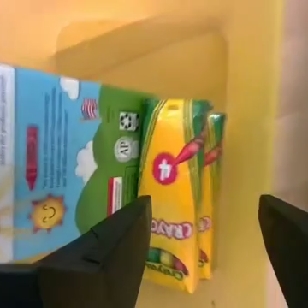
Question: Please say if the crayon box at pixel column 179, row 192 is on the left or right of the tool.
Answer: left

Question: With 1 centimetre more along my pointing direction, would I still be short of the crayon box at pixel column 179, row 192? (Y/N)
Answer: Y.

